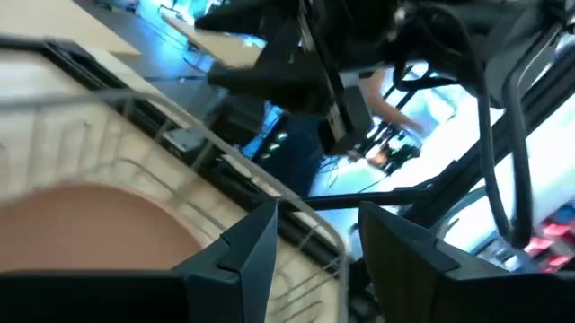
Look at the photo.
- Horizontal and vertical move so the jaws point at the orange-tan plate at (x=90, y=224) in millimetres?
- Slide 127 mm left and 35 mm down.
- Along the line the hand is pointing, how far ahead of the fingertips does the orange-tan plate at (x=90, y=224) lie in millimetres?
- Still 49 mm.
